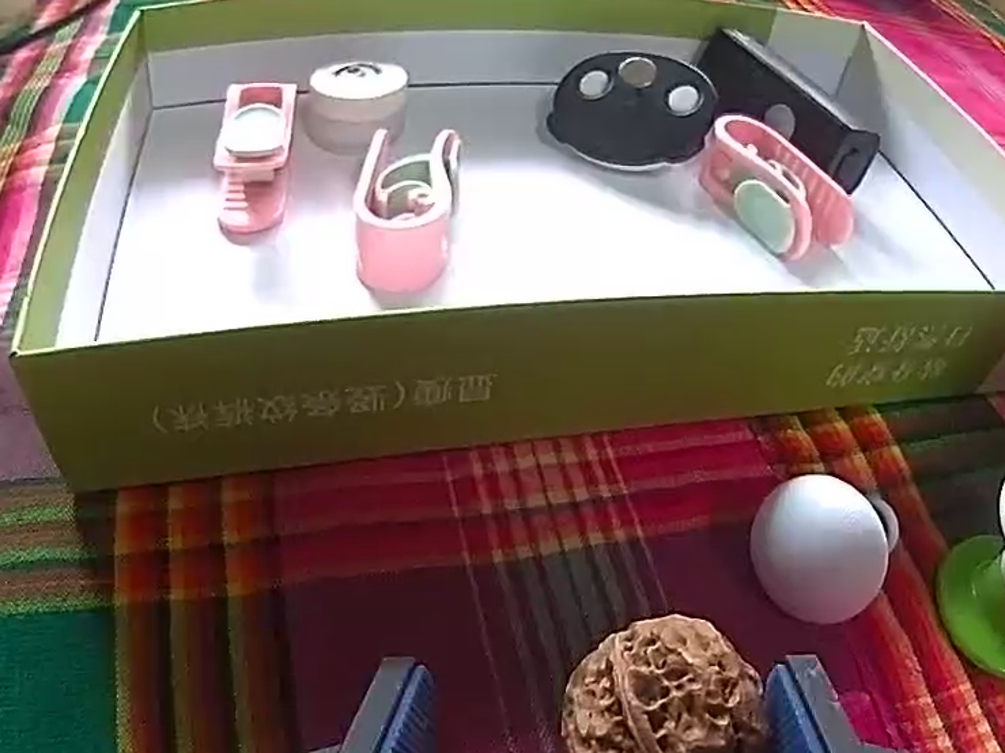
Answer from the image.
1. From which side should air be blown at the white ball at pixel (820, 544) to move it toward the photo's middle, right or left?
right
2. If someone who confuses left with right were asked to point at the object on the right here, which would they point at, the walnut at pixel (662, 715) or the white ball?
the walnut
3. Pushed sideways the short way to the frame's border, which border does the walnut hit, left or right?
right
